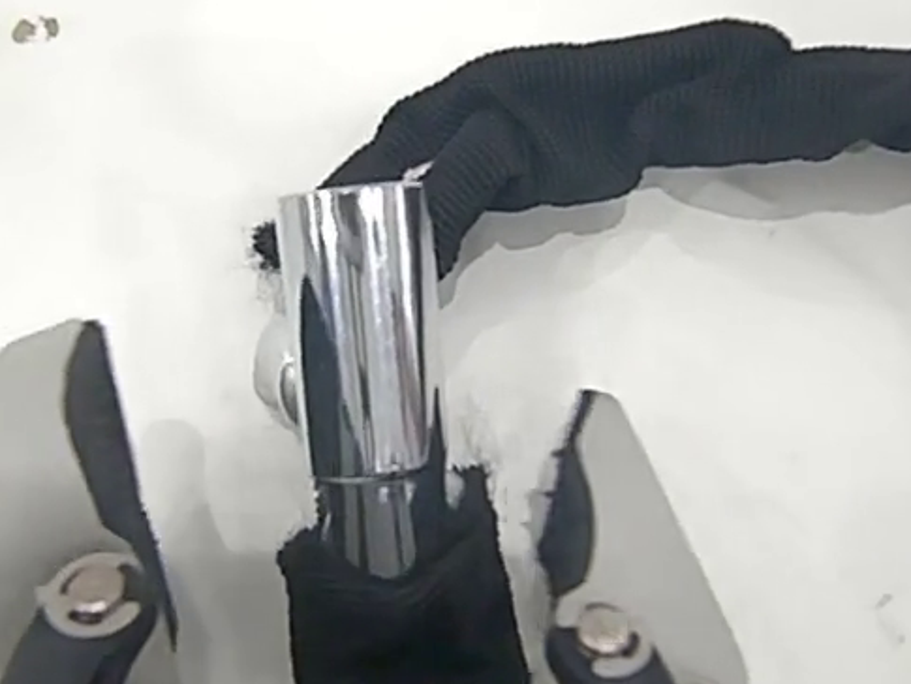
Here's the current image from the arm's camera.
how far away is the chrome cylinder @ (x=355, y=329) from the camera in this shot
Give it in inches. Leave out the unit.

4.4

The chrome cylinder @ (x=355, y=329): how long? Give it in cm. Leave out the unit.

4.8

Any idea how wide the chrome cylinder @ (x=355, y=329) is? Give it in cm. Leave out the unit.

1.6

